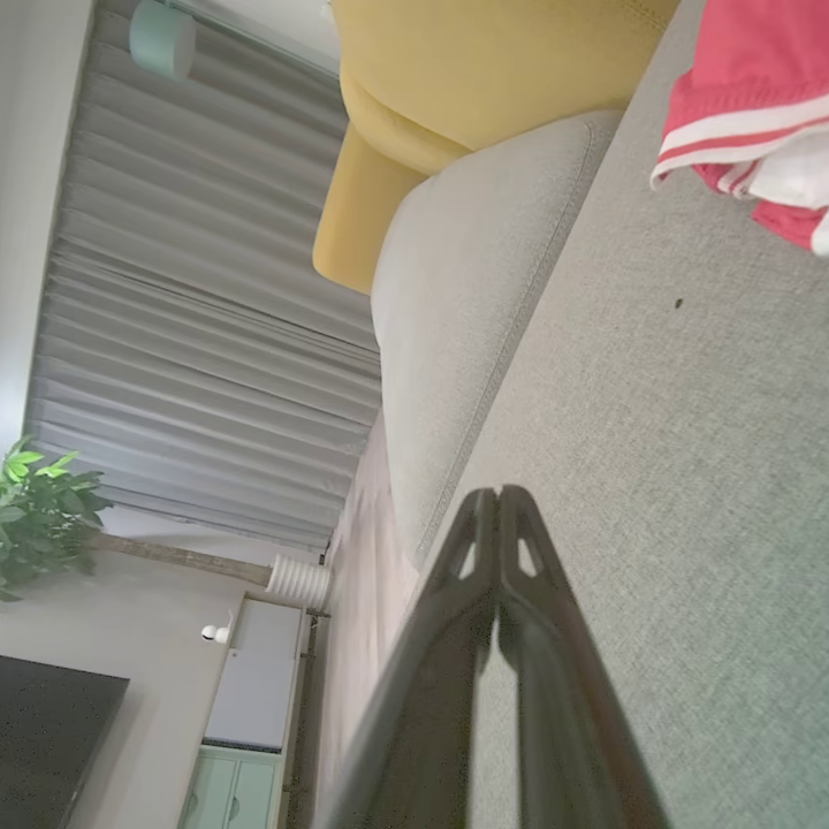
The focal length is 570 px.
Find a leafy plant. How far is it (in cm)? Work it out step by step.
Position in the image: (33, 504)
Endpoints: (0, 468), (66, 570)
Size in the image = √((66 - 0)² + (570 - 468)²) = 121 px
True size ≈ 63.2 cm
Depth = focal length × true size / size in the image = 570 × 63.2 / 121 = 297.7 cm
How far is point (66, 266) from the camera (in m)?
3.184
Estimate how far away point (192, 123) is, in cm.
301.6
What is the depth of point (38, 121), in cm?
284.0
